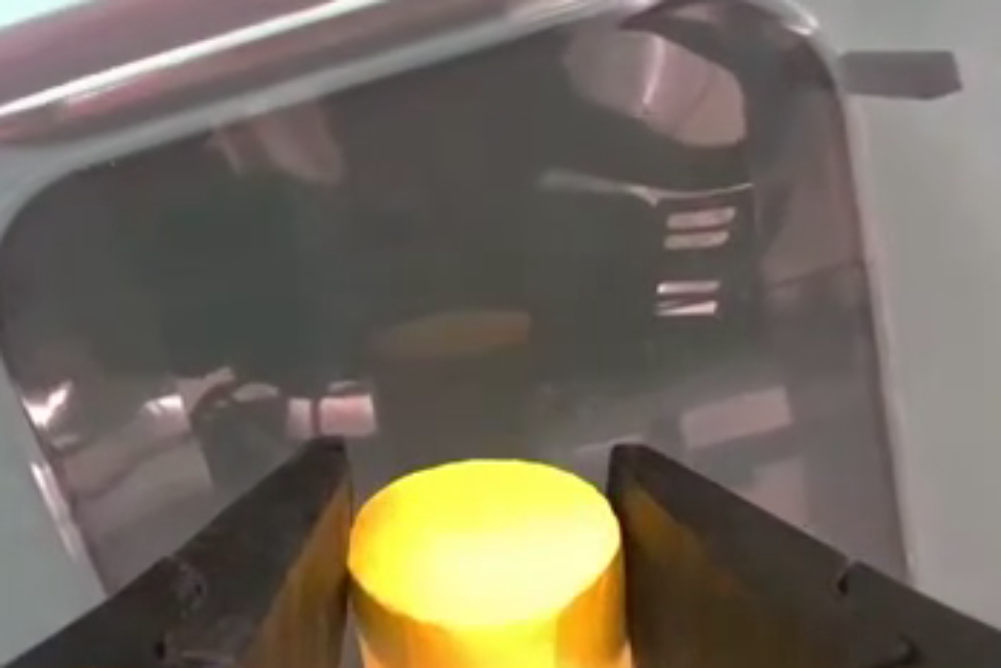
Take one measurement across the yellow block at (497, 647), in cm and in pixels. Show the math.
Real span ~ 2.6 cm
Edges: (365, 659), (625, 636)
Span in pixels = sqrt((625 - 365)**2 + (659 - 636)**2) = 261 px
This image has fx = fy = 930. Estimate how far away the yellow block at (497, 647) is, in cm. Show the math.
Distance = focal length * real span / span in pixels = 930 * 2.6 / 261 = 9.3 cm
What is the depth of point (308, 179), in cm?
12.4
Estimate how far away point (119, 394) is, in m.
0.14
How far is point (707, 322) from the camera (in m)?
0.13
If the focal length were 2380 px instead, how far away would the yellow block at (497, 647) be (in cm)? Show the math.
Distance = focal length * real span / span in pixels = 2380 * 2.6 / 261 = 23.7 cm
